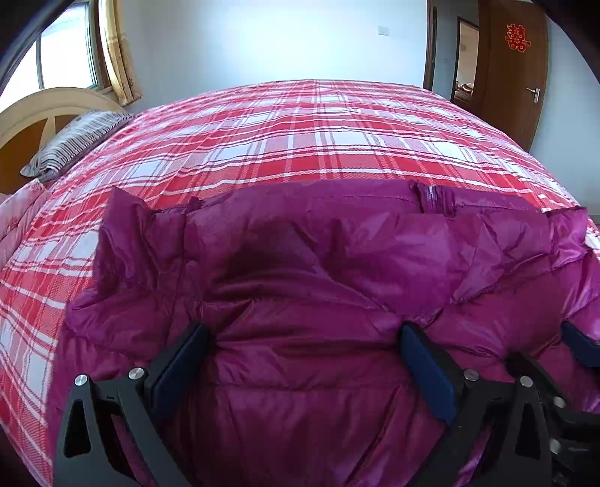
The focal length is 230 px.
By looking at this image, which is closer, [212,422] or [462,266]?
[212,422]

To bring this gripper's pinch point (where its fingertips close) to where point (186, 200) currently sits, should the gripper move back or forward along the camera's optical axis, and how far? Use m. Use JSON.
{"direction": "forward", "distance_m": 0.075}

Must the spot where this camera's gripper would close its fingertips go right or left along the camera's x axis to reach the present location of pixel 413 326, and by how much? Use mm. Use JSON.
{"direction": "right", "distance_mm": 50}

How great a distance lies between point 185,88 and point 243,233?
211.2 centimetres

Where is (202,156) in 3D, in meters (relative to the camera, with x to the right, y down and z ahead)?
(-0.137, -0.137, 0.273)

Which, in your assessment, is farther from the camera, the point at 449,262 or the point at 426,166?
the point at 426,166

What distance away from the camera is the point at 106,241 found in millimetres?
98

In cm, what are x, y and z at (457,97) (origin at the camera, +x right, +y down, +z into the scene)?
(258.5, -266.0, 250.3)

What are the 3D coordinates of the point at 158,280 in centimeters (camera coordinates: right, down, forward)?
(-8.2, 1.3, 11.2)

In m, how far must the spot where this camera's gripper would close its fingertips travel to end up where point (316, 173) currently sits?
0.148

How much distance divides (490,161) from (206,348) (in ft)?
1.394

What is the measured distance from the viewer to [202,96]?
0.757 m

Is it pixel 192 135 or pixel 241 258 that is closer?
pixel 241 258

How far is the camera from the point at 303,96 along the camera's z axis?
19.89 inches

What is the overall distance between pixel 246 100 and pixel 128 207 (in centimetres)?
57.3

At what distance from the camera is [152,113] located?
2.416ft

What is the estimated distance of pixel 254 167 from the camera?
23.8 cm

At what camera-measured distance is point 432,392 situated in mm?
65

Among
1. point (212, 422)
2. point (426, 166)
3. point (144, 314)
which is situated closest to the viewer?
point (212, 422)

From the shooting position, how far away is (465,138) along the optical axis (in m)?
0.315

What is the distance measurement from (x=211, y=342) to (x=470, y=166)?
35.3cm

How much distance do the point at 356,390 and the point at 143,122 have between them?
1.000 m

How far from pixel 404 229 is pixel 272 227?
0.203ft

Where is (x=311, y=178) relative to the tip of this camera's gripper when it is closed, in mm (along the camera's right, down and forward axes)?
(8, -111, 84)

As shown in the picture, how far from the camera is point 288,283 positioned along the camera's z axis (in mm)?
105

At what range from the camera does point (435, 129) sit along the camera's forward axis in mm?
326

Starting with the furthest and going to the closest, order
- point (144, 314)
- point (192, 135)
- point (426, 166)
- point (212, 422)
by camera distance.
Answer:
1. point (192, 135)
2. point (426, 166)
3. point (144, 314)
4. point (212, 422)
